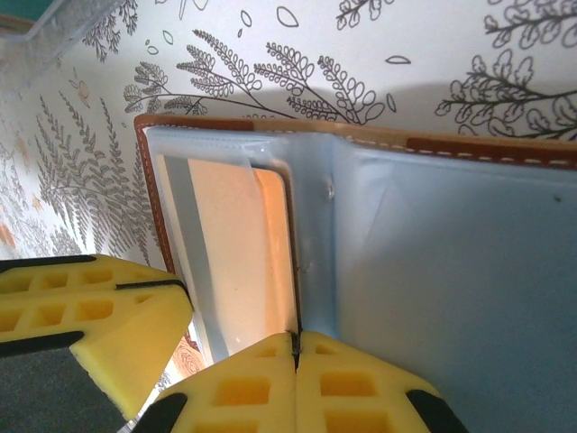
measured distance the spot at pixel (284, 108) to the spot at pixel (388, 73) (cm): 3
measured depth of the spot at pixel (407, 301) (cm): 7
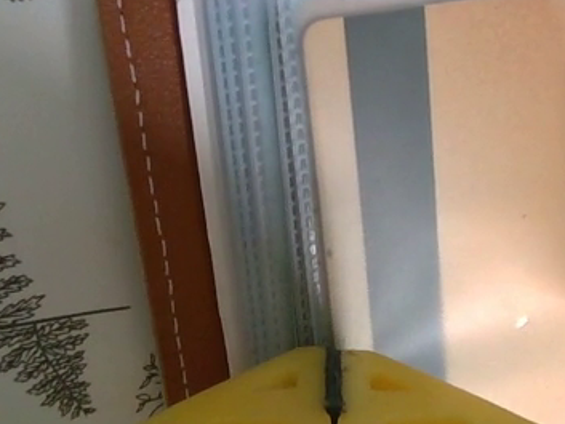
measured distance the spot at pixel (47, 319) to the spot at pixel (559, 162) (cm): 8
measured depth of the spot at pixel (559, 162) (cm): 10
